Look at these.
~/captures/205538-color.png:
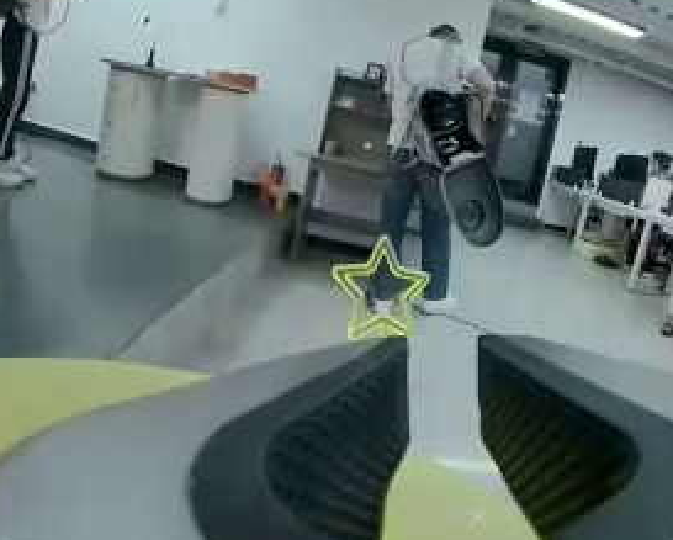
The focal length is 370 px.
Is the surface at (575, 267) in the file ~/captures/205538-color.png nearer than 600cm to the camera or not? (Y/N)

Y

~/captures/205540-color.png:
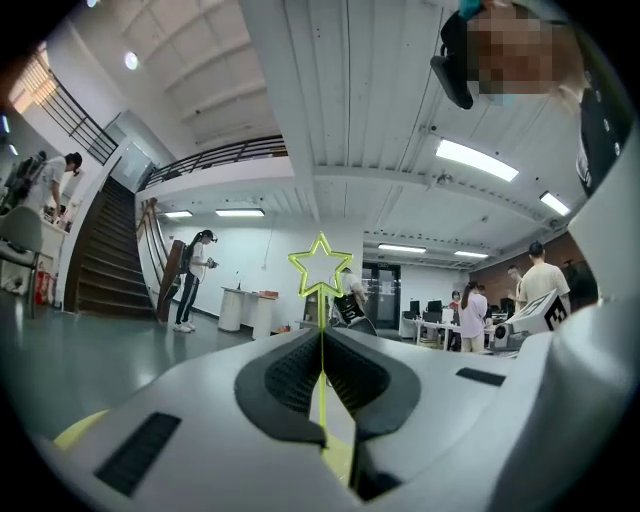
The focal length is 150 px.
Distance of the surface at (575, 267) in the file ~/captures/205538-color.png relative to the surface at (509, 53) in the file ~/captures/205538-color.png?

The distance is about 278cm.

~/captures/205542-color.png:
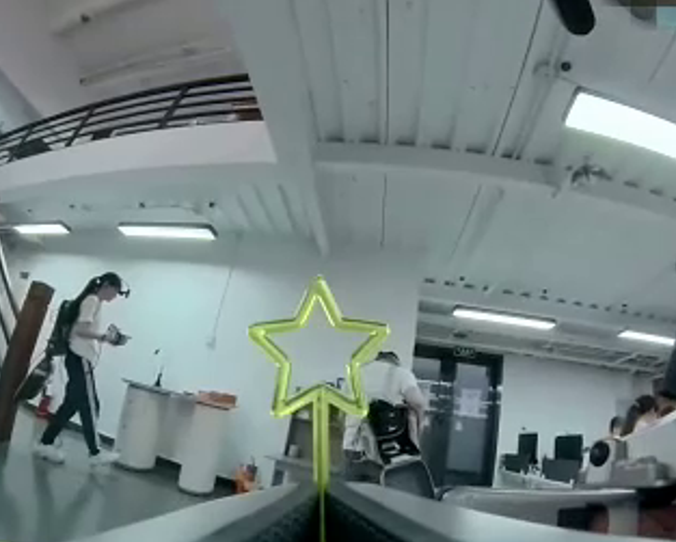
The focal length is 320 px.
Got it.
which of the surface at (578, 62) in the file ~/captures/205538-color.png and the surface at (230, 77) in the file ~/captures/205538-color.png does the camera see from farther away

The surface at (578, 62) in the file ~/captures/205538-color.png is further away.

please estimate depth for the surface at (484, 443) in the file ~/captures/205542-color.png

That's 405cm.

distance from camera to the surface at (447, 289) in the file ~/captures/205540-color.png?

It's roughly 410cm from the lens.

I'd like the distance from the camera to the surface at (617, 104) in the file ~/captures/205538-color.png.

It's roughly 349cm from the lens.

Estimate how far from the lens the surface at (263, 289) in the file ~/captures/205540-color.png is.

Close to 276cm.

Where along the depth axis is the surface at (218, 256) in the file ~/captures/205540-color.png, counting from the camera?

Looks like 305cm.

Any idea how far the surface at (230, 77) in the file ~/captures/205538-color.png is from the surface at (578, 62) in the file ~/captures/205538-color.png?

They're about 405cm apart.

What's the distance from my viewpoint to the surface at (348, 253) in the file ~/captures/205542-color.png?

Maybe 323cm.

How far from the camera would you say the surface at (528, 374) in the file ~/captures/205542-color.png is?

Looks like 430cm.

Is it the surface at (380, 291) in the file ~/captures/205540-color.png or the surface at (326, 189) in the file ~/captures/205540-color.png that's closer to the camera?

Looks like the surface at (326, 189) in the file ~/captures/205540-color.png.

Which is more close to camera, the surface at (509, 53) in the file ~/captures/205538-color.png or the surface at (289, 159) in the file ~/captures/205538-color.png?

It looks like the surface at (289, 159) in the file ~/captures/205538-color.png is nearer.

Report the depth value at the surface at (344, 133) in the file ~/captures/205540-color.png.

142cm.

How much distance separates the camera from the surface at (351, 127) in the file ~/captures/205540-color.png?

The camera is 134cm from the surface at (351, 127) in the file ~/captures/205540-color.png.

